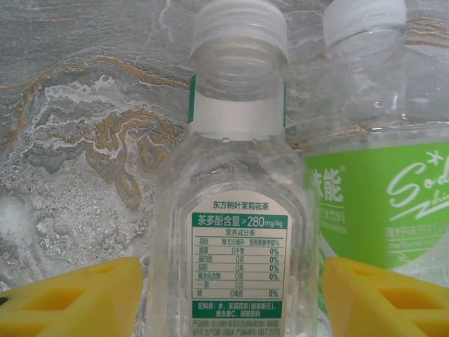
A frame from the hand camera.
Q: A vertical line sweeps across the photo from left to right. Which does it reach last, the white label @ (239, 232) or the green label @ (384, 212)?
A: the green label
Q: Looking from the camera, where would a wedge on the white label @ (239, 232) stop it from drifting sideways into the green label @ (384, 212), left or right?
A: right
